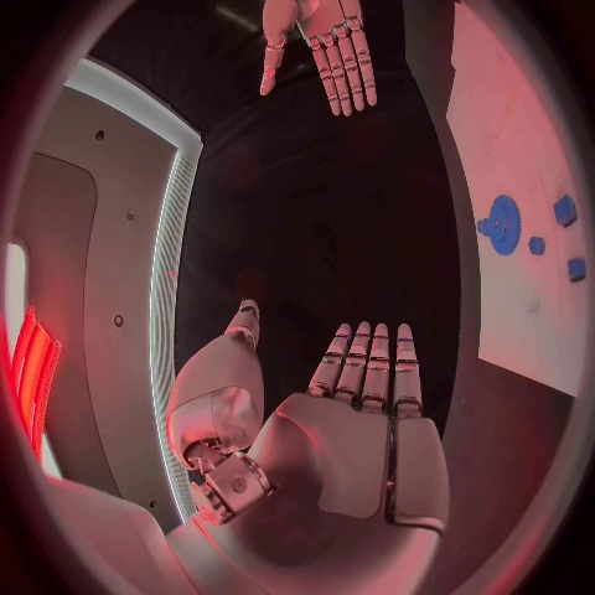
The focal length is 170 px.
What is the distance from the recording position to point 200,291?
3.483 feet

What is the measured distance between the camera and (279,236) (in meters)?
0.806

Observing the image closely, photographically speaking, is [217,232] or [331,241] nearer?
[331,241]

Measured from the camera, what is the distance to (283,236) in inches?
31.27

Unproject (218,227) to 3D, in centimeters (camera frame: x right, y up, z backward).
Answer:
(-55.0, 38.7, -104.0)

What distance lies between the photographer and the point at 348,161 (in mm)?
679

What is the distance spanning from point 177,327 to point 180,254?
1.637 ft

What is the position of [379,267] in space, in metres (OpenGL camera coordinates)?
(0.286, 0.090, -0.566)

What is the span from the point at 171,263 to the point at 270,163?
1035 millimetres

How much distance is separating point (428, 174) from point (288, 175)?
2.232 feet

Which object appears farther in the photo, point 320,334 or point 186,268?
point 186,268

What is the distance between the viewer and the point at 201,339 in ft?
3.347

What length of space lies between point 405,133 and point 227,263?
3.625 ft

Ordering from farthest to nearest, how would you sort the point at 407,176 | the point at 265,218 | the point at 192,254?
the point at 192,254
the point at 265,218
the point at 407,176

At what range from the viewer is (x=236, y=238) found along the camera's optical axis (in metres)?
0.946

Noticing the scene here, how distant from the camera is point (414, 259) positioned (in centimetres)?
51.4

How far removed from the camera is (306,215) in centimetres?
74.9
